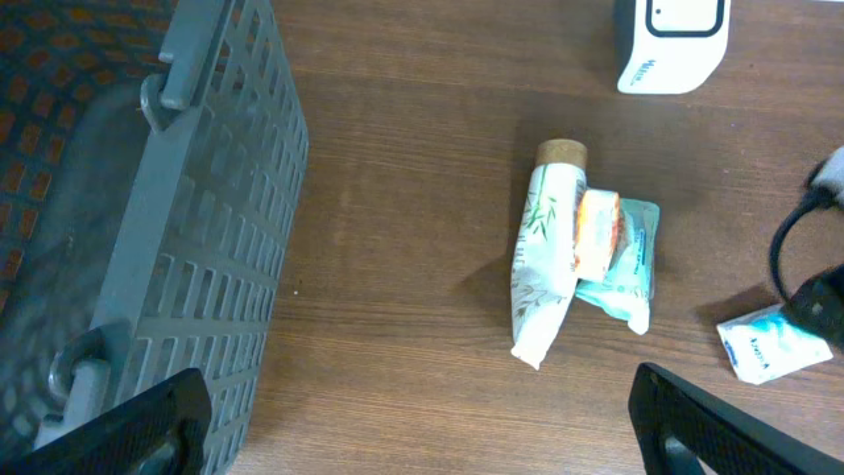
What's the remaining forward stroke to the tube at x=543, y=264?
around 0.259 m
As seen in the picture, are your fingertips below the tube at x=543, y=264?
yes
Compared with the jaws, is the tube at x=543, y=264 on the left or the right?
right
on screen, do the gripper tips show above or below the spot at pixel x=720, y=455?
above
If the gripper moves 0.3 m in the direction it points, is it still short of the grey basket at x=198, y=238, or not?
no
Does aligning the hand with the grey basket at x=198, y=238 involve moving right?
no
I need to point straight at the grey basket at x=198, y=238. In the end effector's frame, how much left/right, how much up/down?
0.117 m to the left, 0.026 m down
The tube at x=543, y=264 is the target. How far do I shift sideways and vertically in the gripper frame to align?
0.107 m to the right, 0.115 m down
